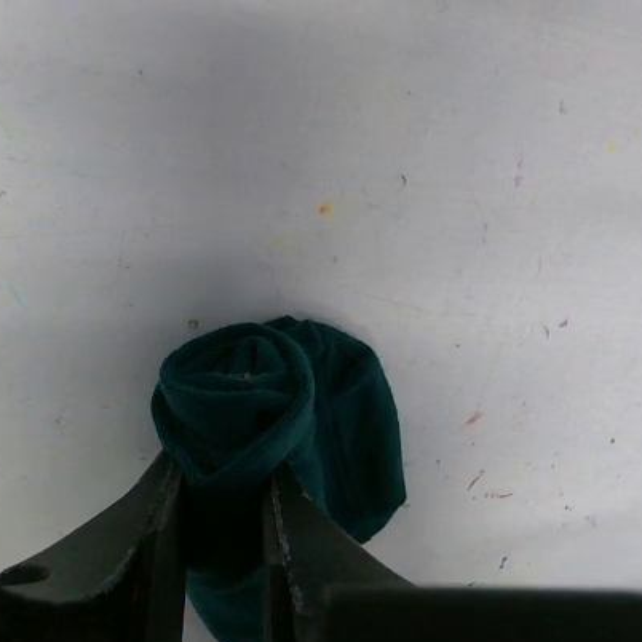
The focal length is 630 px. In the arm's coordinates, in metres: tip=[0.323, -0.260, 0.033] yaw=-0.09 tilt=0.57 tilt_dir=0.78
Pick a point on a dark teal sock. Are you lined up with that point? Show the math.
Dark teal sock: at (251, 398)
Spot straight below the gripper: (230, 461)
Offset right in the picture ~ 0.003 m
Offset up in the picture ~ 0.018 m
Picture right, in the arm's axes = (cos(yaw), sin(yaw)) = (cos(-0.09), sin(-0.09)) = (0.996, -0.090)
Picture up, in the arm's axes = (-sin(yaw), cos(yaw)) = (0.090, 0.996)
Move = offset right * picture right + offset up * picture up = 0.003 * (0.996, -0.090) + 0.018 * (0.090, 0.996) = (0.005, 0.018) m
Target = tip + move = (0.323, -0.260) + (0.005, 0.018) = (0.328, -0.242) m
Length of the move = sqrt(0.005**2 + 0.018**2) = 0.019 m
Lined up (within 0.02 m)? 0.019 < 0.02, so yes
